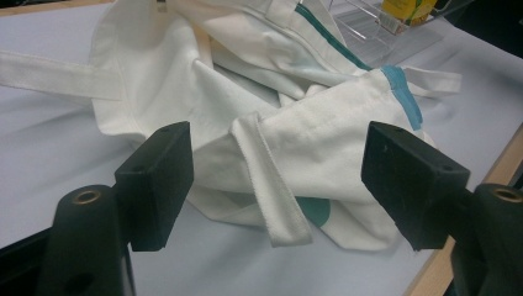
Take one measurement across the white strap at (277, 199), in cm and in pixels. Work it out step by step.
Physical size ≈ 7.9 cm
Opposite edges: (247, 116), (294, 245)
Size in the image = √((294 - 247)² + (245 - 116)²) = 137 px
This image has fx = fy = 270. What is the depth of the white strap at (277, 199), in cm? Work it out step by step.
Depth = focal length · physical size / size in the image = 270 · 7.9 / 137 = 15.6 cm
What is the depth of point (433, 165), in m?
0.073
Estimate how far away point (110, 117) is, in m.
0.218
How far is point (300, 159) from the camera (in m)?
0.193
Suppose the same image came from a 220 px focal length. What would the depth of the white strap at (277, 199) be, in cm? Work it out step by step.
Depth = focal length · physical size / size in the image = 220 · 7.9 / 137 = 12.7 cm
